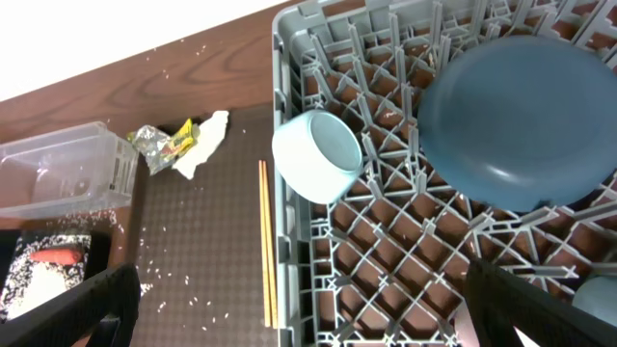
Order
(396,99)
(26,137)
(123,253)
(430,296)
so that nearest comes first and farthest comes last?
1. (430,296)
2. (396,99)
3. (123,253)
4. (26,137)

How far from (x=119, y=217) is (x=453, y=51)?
61.4 cm

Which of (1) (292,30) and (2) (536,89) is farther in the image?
(1) (292,30)

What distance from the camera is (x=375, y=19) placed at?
1.519ft

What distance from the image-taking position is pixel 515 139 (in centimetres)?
30.0

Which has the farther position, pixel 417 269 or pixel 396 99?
pixel 396 99

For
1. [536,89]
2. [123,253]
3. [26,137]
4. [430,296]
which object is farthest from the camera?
[26,137]

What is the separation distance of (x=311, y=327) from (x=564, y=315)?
1.216ft

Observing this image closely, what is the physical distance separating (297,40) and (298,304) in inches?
14.77

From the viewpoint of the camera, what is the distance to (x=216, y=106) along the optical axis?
56.8cm

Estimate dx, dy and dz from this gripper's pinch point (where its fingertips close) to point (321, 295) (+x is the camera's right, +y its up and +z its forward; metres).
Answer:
(0.021, -0.126, 0.311)

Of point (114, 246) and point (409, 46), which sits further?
point (114, 246)

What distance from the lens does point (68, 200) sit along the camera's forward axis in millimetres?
487

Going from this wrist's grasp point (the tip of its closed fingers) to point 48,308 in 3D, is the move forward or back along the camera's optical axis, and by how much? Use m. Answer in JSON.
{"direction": "back", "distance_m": 0.032}

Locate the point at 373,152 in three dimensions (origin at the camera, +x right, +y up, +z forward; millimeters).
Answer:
(88, 25, 404)

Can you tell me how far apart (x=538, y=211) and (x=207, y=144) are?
463 millimetres

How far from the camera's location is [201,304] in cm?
46.2

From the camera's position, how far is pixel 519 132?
300 millimetres

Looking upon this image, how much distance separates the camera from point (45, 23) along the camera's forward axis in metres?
0.600

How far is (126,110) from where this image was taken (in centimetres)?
64.4

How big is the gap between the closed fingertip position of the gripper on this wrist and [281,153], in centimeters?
26.7

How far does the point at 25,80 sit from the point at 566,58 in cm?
103.8

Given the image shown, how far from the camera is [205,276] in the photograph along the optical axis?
1.552 ft

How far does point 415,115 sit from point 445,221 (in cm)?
14.8

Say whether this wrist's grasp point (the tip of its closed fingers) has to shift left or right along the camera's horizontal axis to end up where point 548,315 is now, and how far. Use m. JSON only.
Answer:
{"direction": "right", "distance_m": 0.051}

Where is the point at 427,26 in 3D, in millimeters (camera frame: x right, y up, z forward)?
(181, 215, 460)

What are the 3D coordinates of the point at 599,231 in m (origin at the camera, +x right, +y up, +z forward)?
(0.313, -0.064, 0.330)
